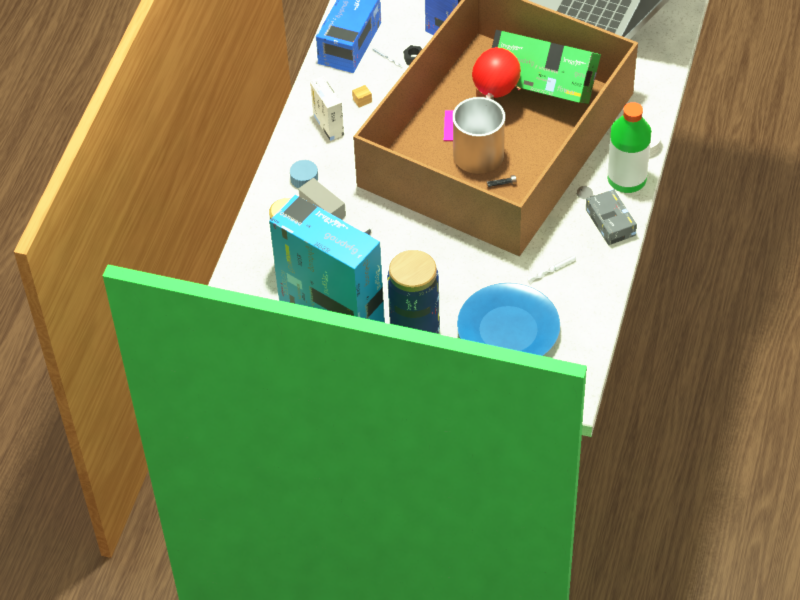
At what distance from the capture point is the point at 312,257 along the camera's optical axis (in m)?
2.920

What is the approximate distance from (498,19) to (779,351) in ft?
3.241

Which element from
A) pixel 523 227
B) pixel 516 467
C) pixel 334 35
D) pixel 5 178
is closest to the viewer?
pixel 516 467

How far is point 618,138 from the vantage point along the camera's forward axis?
315.5 cm

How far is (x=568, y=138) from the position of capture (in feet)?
10.352

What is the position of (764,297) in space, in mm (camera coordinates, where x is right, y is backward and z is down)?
(732, -4047, -5)

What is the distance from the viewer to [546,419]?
267.0 cm

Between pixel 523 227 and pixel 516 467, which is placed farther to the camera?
pixel 523 227

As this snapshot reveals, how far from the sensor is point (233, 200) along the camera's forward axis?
403.0 cm

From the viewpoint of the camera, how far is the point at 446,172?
3.274 metres

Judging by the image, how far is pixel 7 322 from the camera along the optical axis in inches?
159.94

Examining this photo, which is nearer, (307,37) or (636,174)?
(636,174)

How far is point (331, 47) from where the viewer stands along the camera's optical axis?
3388 mm

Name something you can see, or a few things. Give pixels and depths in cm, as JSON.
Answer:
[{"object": "plate", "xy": [510, 318], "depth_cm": 309.0}, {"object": "block", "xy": [362, 96], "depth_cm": 335.5}]

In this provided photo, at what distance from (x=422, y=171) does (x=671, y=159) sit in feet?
4.141

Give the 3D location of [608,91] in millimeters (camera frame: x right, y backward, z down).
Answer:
(335, -3238, -335)

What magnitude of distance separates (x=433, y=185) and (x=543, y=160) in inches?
9.04

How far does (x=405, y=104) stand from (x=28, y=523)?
112.6cm
